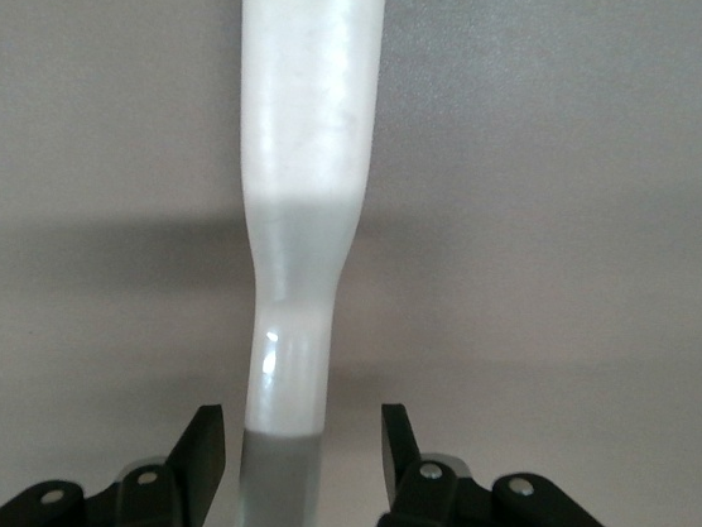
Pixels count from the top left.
Measure the spot at (297, 253) to the spot at (534, 249), straight line. Give it in cm. A rough figure will do. Use a full sentence.
A string stretched from the spot at (297, 253) to the spot at (534, 249) would measure 9 cm.

Measure the spot at (424, 70) to the spot at (433, 250), straight line. Give it in cm. A rough figure will do. Use a full sentence.
A string stretched from the spot at (424, 70) to the spot at (433, 250) would measure 7 cm.

Measure the spot at (450, 142) to the spot at (56, 331), straight line. Give it in cm. A rough figure will do. Use a full sentence.
A string stretched from the spot at (450, 142) to the spot at (56, 331) would measure 17 cm.

Distance of the spot at (450, 142) from the lens? Give it in cm. A rough figure will do. Use a full sentence.
The camera sees the spot at (450, 142) at a depth of 18 cm.

How far is the spot at (433, 250) from where the picture was taken? Give it in cm. A rough figure will do. Use a full sentence.
The spot at (433, 250) appears at a camera distance of 19 cm.

Does the spot at (297, 253) fall at a range of less than 30 cm from the camera? Reply YES or NO.
YES

Compute the depth of the spot at (424, 70) in camera coordinates. Give it in cm. A rough figure will do. Use a full sentence.
The picture puts the spot at (424, 70) at a depth of 17 cm.

